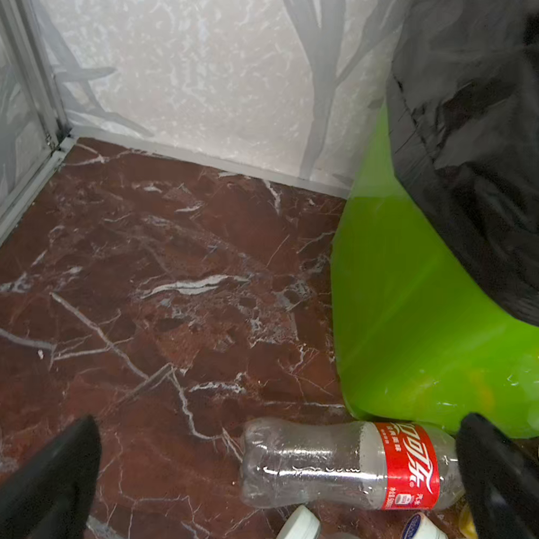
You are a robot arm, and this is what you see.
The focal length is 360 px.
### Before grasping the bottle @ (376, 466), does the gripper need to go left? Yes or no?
No.

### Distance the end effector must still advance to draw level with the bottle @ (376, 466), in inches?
Approx. 5 in.

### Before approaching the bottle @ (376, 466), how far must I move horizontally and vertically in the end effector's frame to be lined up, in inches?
Right by 3 in, down by 8 in.

